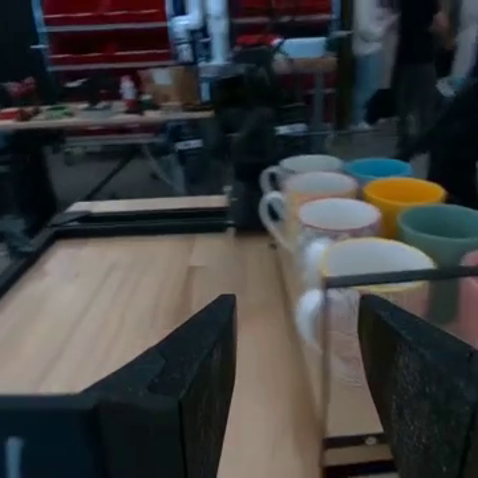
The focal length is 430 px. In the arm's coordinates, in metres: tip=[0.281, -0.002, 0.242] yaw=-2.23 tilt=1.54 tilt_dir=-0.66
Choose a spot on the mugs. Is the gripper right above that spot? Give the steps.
Mugs: pixel (371, 259)
Spot straight below the gripper: below the picture
Gap right in the picture ≈ 0.073 m
Gap up in the picture ≈ 0.232 m
Picture right, in the arm's axes = (cos(yaw), sin(yaw)) = (cos(-2.23), sin(-2.23)) = (-0.612, -0.790)
Picture up, in the arm's axes = (-sin(yaw), cos(yaw)) = (0.790, -0.612)
Move = gap right × picture right + gap up × picture up = 0.073 × (-0.612, -0.790) + 0.232 × (0.790, -0.612) = (0.139, -0.200) m
Target = tip + move = (0.281, -0.002) + (0.139, -0.200) = (0.420, -0.202) m
Distance to move = √(0.139² + (-0.200)²) = 0.244 m
Lined up (within 0.02 m)? 0.244 ≥ 0.02, so no
